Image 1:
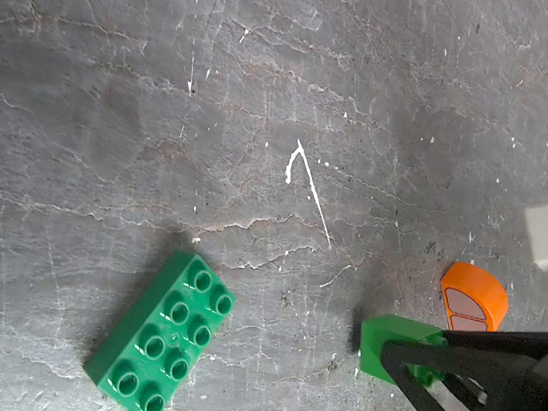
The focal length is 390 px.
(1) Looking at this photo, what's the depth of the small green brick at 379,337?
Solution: 258 mm
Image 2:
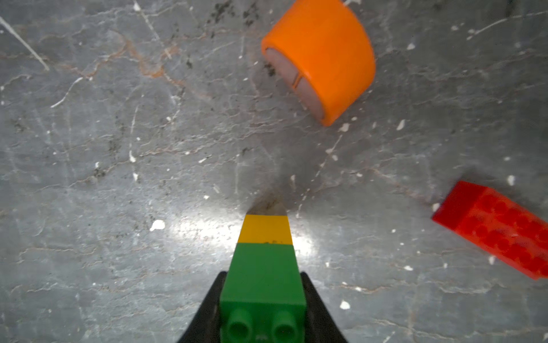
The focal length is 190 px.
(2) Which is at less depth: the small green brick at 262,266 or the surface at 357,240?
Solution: the small green brick at 262,266
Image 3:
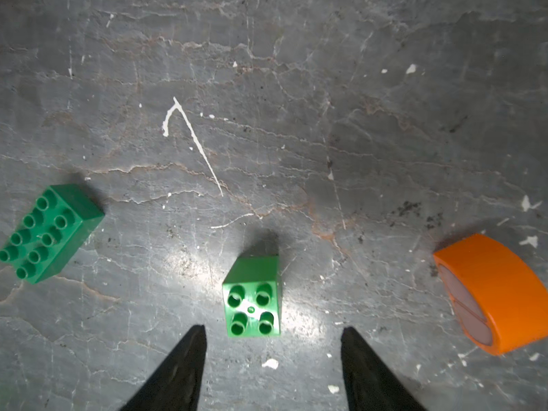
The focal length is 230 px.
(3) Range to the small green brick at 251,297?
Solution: 134 mm
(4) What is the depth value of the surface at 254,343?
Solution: 178 mm
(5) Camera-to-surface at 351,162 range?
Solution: 154 mm
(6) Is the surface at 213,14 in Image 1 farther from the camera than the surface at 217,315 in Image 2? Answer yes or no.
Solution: yes
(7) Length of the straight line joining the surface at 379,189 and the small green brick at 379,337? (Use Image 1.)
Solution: 97 mm
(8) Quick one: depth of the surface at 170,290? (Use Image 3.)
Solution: 178 mm
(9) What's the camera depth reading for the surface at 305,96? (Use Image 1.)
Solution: 240 mm
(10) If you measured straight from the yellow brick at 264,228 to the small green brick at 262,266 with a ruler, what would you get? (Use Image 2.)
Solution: 34 mm
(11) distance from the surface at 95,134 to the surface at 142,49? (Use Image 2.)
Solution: 65 mm
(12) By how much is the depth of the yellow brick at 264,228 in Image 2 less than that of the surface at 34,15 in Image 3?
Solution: 35 mm
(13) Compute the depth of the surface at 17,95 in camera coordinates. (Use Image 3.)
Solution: 166 mm
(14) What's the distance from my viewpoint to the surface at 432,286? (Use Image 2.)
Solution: 146 mm
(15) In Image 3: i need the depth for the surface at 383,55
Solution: 144 mm
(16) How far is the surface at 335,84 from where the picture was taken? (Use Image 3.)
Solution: 148 mm
